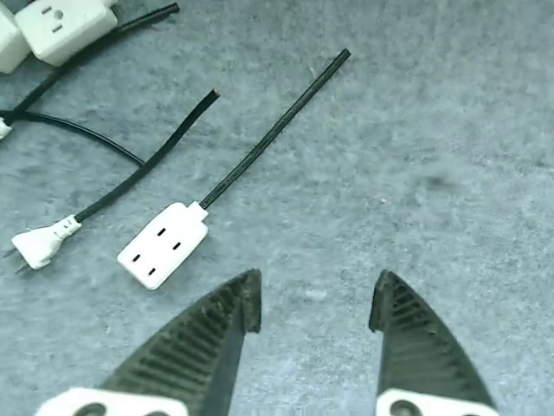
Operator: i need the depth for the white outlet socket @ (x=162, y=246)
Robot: 22.8 cm
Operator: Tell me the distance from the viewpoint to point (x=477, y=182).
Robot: 24.1 cm
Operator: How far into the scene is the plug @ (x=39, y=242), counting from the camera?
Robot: 23.9 cm
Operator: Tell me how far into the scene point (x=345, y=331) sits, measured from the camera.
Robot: 25.0 cm
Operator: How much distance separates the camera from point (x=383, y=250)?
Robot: 24.5 cm
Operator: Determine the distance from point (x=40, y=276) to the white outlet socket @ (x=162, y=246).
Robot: 9.1 cm
